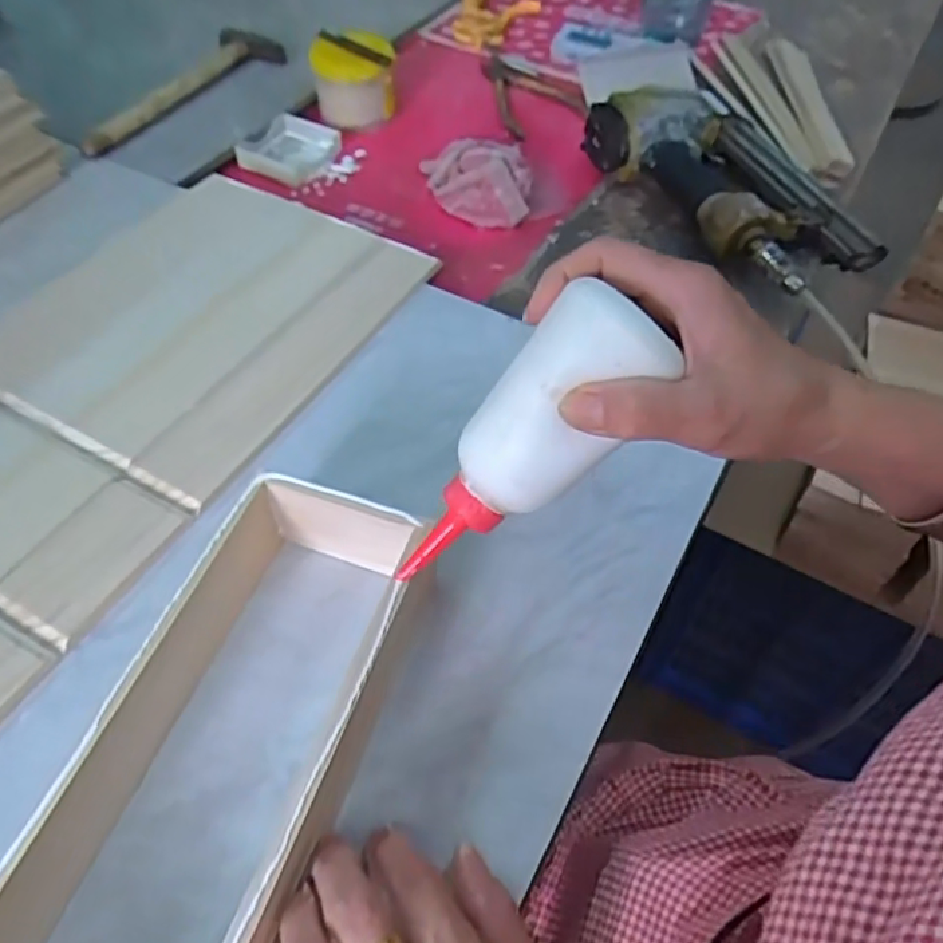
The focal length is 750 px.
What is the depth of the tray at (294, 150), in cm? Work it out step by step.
Edges: (240, 140), (325, 171)
Physical size parallel to the image plane ≈ 8.5 cm
Size in pixels = √((325 - 240)² + (171 - 140)²) = 90 px
Depth = focal length · physical size / size in pixels = 750 · 8.5 / 90 = 70.8 cm
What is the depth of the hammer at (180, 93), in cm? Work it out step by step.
Edges: (81, 145), (282, 45)
Physical size parallel to the image plane ≈ 21.8 cm
Size in pixels = √((282 - 81)² + (145 - 45)²) = 225 px
Depth = focal length · physical size / size in pixels = 750 · 21.8 / 225 = 72.7 cm
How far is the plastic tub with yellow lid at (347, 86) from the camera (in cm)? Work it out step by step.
Edges: (352, 29), (352, 130)
Physical size parallel to the image plane ≈ 9.9 cm
Size in pixels = 130 - 29 = 101 px
Depth = focal length · physical size / size in pixels = 750 · 9.9 / 101 = 73.5 cm
